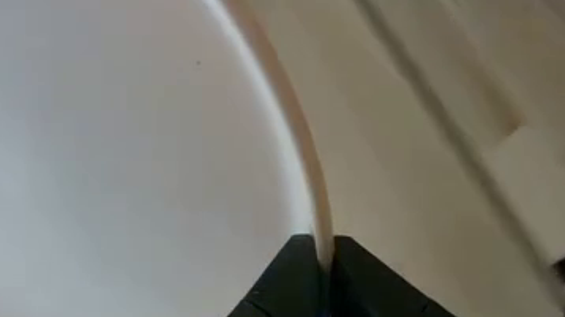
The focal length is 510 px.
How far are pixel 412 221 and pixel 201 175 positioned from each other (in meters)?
0.070

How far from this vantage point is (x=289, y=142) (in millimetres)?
103

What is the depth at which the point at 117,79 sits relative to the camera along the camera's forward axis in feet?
0.393

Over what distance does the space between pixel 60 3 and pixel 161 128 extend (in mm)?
35

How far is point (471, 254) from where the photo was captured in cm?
14.3

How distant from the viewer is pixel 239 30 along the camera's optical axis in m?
0.096

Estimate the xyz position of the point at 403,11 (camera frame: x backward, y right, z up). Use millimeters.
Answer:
(-324, 76, 92)

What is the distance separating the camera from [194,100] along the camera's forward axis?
0.372 feet

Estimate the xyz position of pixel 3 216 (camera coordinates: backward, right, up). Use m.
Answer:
(-0.153, -0.084, -0.018)

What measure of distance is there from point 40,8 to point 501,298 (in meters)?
0.137

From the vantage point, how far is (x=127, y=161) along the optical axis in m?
0.129

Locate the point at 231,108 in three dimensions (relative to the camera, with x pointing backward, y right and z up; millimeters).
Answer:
(-110, -11, 11)

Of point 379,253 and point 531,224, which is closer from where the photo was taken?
point 379,253

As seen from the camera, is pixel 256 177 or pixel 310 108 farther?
pixel 310 108

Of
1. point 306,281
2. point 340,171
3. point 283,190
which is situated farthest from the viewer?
point 340,171

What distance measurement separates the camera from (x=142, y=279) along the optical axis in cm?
14.3

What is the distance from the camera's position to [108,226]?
141mm

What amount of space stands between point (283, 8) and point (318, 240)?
11.6cm

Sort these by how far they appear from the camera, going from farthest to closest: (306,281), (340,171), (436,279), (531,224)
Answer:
1. (531,224)
2. (340,171)
3. (436,279)
4. (306,281)

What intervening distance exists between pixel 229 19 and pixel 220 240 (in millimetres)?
55

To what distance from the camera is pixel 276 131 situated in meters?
0.106
